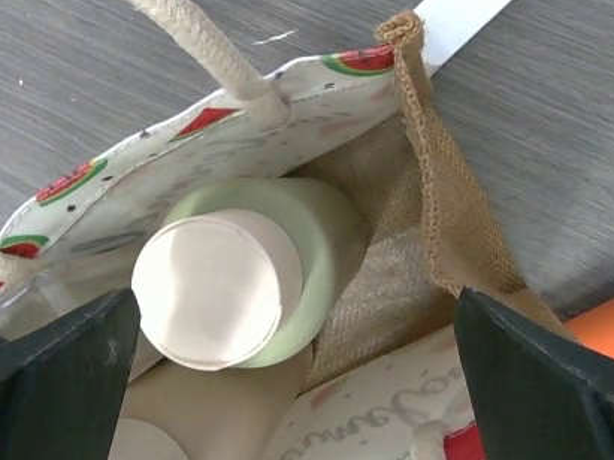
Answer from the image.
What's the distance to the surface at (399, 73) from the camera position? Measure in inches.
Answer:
~6.4 inches.
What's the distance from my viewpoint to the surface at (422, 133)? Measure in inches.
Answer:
~6.5 inches.
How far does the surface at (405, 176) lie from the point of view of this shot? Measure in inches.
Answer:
~12.2 inches.
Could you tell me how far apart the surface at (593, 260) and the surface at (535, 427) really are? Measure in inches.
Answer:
~9.0 inches.
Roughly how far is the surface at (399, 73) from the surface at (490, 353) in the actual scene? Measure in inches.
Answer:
~3.2 inches.
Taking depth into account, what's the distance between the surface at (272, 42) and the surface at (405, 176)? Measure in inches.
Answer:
~4.1 inches.
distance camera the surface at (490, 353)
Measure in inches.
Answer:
~4.8 inches.
